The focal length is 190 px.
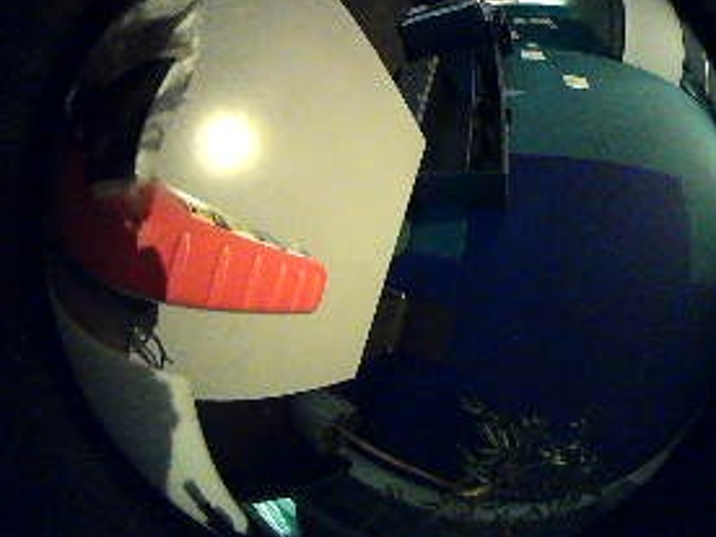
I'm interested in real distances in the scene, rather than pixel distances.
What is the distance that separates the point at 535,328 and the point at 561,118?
72.89 inches

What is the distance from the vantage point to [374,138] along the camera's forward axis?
414 mm

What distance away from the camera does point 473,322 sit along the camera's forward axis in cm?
129.6

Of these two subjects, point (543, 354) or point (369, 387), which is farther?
point (369, 387)

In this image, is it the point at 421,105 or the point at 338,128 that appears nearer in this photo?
the point at 338,128

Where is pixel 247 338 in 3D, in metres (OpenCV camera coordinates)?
(-0.181, 0.118, 0.302)

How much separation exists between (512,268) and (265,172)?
1511 mm

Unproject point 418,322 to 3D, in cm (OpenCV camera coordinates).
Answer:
(43.7, 42.0, 141.5)

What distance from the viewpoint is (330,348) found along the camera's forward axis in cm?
43.7

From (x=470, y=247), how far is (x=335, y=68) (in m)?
1.44

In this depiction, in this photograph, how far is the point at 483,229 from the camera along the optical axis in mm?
1275

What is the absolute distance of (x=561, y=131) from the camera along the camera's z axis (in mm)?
772

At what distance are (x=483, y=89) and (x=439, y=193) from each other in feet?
3.74

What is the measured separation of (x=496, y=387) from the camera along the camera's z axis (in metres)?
1.13

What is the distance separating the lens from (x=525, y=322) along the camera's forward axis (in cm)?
104.7

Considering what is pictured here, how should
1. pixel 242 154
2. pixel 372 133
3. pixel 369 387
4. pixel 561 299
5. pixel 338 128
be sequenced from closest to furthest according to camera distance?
pixel 242 154, pixel 338 128, pixel 372 133, pixel 561 299, pixel 369 387

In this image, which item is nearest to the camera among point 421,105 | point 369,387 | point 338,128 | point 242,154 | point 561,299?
point 242,154

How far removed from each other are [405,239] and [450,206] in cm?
44.7

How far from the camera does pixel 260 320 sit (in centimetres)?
31.5

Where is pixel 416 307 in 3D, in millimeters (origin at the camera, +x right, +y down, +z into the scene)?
(425, 303, 1433)

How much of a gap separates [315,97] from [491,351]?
1.68m

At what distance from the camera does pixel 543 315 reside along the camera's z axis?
0.97 m

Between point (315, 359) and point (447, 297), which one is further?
point (447, 297)
